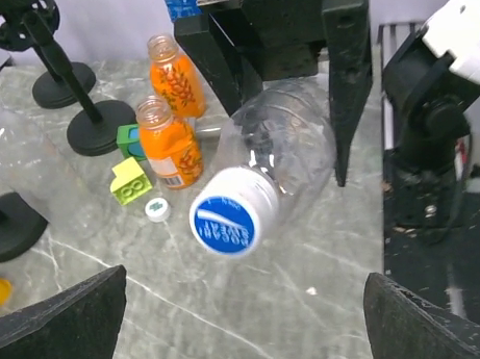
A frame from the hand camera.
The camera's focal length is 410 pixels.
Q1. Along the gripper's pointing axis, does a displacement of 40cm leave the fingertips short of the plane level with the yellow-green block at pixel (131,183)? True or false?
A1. false

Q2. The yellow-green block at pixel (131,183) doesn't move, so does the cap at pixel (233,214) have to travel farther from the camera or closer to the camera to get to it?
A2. farther

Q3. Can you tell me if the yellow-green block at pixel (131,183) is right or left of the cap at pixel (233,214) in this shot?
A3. left

